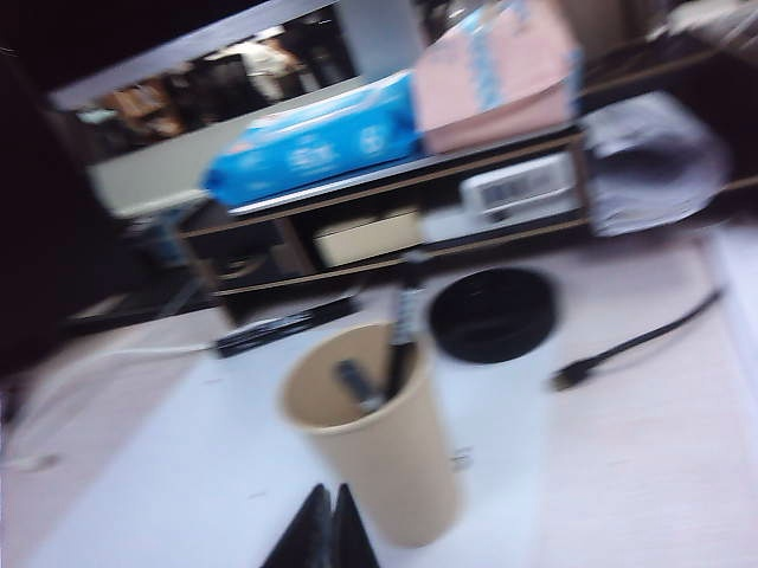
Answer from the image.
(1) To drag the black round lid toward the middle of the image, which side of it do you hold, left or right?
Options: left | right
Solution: left
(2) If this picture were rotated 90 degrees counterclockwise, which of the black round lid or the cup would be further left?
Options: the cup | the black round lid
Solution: the black round lid
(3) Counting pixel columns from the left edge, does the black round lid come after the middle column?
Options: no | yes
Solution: yes
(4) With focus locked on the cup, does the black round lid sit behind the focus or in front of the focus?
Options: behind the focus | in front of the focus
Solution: behind the focus
